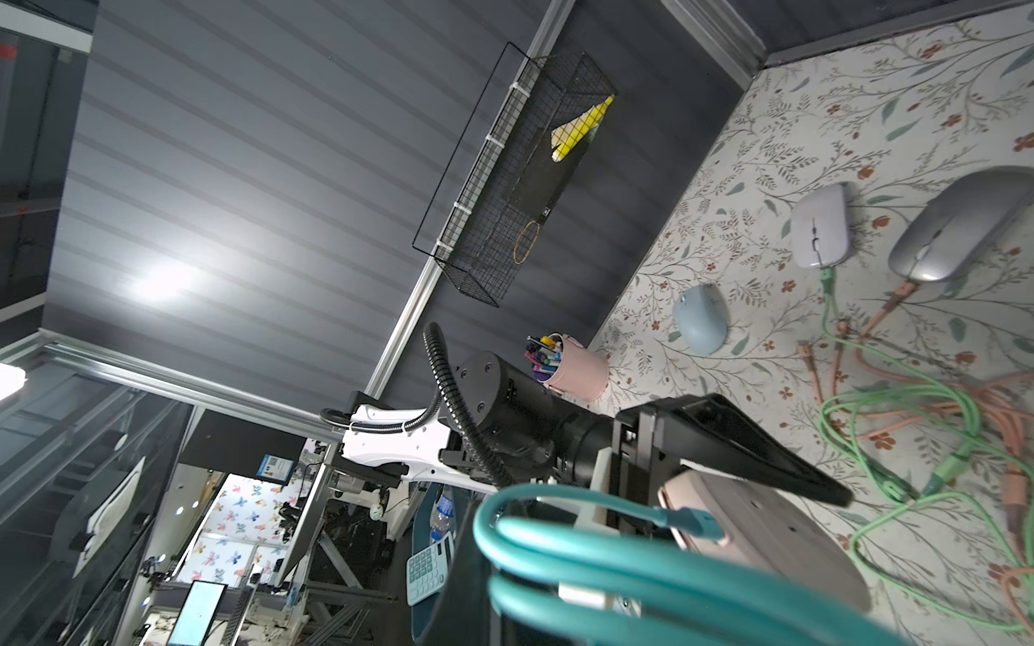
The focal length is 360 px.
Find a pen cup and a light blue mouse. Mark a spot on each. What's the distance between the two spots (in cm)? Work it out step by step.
Pen cup: at (583, 371), depth ≈ 68.9 cm
Light blue mouse: at (701, 324), depth ≈ 53.7 cm
Difference in the image plane ≈ 16.6 cm
Depth difference = 68.9 - 53.7 = 15.2 cm
Total distance = √(difference in the image plane² + depth difference²) = √(16.6² + 15.2²) = 22.5 cm
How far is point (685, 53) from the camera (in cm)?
67.8
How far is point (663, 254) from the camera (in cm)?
70.7
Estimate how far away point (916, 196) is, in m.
0.394
